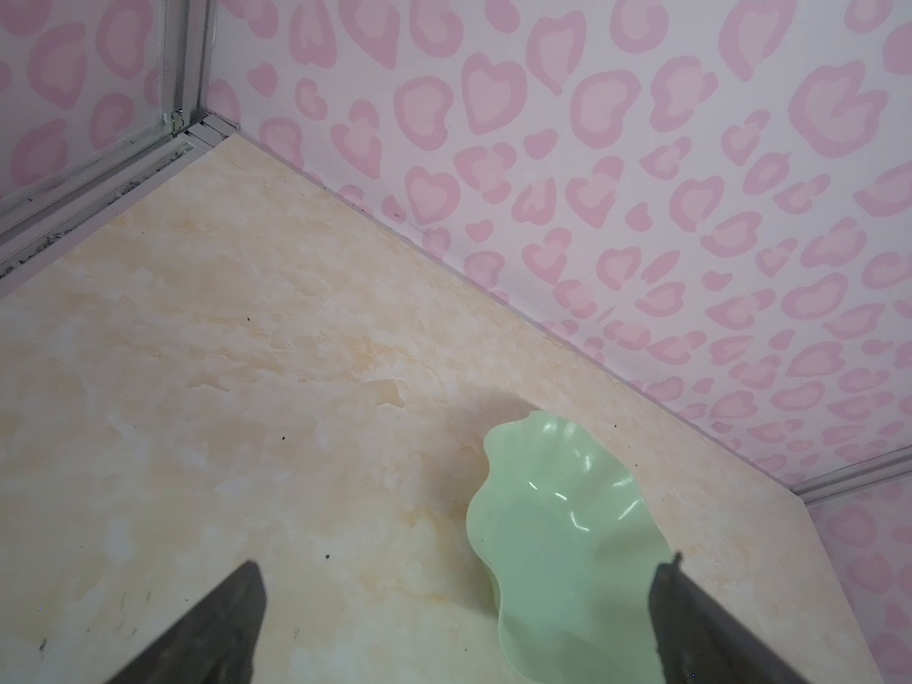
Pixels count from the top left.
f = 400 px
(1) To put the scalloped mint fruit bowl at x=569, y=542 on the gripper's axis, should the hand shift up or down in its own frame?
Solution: Down
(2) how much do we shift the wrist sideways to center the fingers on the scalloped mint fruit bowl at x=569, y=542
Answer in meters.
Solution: 0.120 metres to the right
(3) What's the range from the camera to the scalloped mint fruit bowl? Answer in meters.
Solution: Around 0.403 metres
